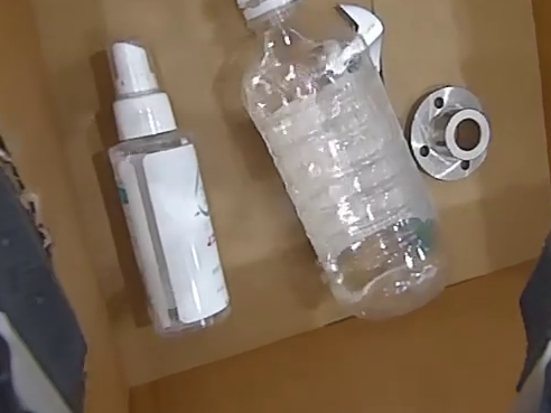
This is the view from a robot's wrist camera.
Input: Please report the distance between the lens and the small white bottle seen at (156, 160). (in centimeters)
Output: 23.7 centimeters
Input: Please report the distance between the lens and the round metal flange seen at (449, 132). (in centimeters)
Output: 29.9 centimeters
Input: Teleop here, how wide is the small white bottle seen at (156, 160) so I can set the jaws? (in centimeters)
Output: 3.9 centimeters
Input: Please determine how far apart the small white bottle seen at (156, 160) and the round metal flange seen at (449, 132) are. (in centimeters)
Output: 16.3 centimeters
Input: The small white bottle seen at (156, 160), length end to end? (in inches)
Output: 5.3 inches
